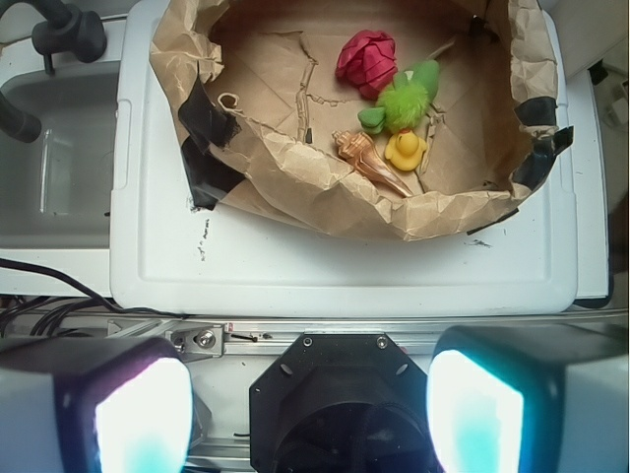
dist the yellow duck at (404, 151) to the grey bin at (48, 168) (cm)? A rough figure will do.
~34 centimeters
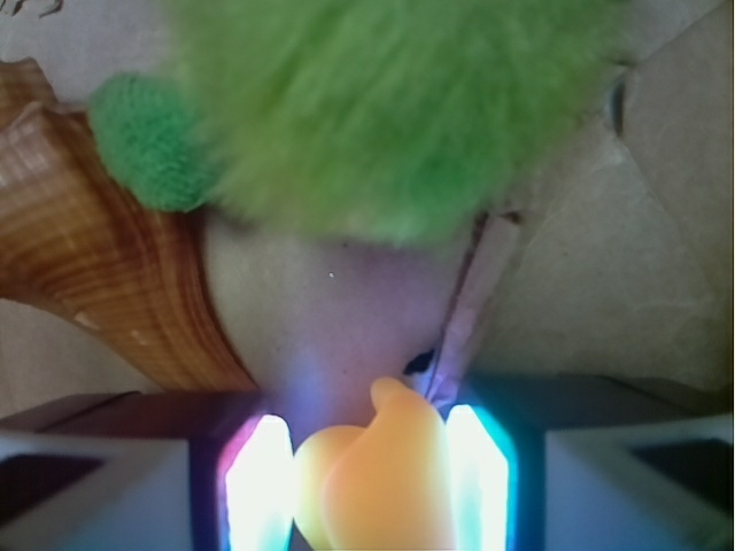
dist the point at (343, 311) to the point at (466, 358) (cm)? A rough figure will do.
~2 centimeters
